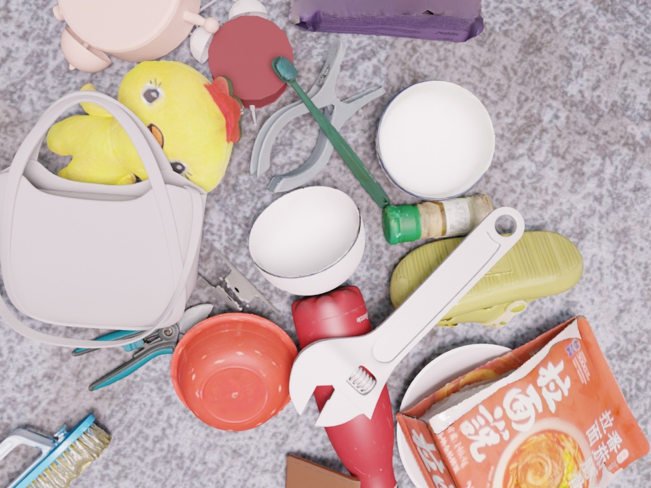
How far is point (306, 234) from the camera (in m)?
0.580
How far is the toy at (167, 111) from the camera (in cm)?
60.0
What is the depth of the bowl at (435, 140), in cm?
63.3
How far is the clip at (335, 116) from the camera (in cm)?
63.7
